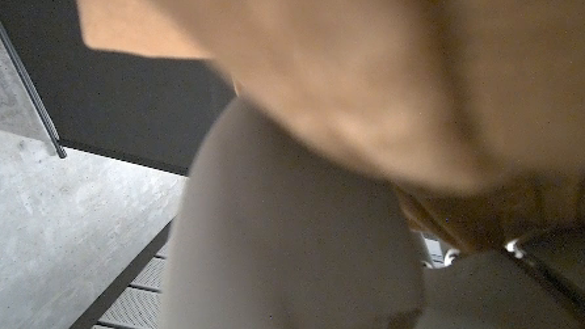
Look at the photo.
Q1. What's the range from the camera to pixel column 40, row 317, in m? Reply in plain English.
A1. Depth: 1.177 m.

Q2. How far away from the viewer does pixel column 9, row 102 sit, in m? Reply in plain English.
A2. Estimated at 1.025 m.

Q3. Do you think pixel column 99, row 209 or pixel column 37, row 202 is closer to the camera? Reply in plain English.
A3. The nearer one is pixel column 37, row 202.

